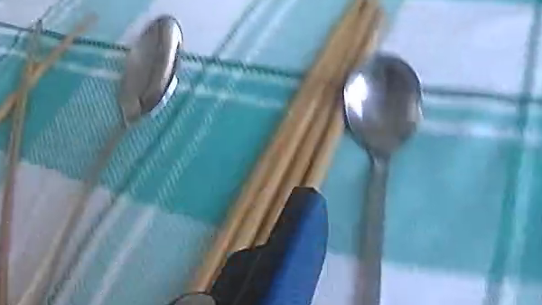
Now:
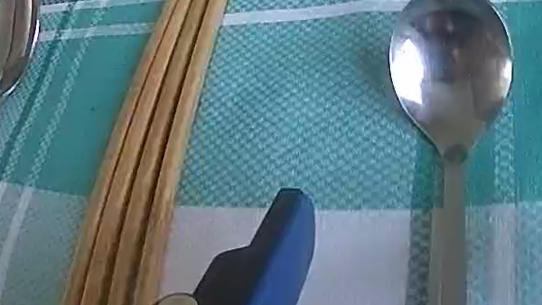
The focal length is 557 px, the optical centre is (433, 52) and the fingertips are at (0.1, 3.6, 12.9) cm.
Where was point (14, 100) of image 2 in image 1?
[141, 131]
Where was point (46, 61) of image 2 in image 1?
[178, 107]
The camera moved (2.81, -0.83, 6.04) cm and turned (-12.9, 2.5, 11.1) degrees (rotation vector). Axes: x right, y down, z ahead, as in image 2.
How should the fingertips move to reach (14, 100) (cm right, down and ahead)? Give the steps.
Match in image 1: (141, 131)
Lens distortion: too large to triangulate
Depth ~ 18.9 cm
Right of the camera ~ -18.1 cm
Down from the camera ~ 2.1 cm
Offset = (right, down, depth) - fingertips = (-18.1, 2.1, 18.9) - (0.1, 3.6, 12.9) = (-18.2, -1.5, 6.0) cm
Between the fingers? no
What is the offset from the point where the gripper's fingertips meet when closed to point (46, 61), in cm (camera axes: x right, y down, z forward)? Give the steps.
Match in image 1: (178, 107)
Lens distortion: too large to triangulate
Depth ~ 19.9 cm
Right of the camera ~ -16.8 cm
Down from the camera ~ 0.4 cm
Offset = (right, down, depth) - fingertips = (-16.8, 0.4, 19.9) - (0.1, 3.6, 12.9) = (-16.9, -3.2, 7.0) cm
Between the fingers? no
